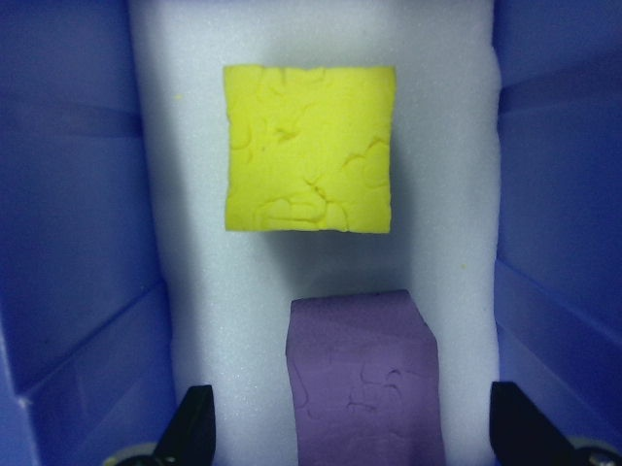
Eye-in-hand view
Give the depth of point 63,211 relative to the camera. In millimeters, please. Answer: 156 mm
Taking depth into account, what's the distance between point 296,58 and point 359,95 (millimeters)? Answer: 71 mm
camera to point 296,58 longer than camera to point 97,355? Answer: yes
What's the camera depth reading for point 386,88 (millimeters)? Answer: 152 mm
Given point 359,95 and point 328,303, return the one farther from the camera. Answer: point 328,303
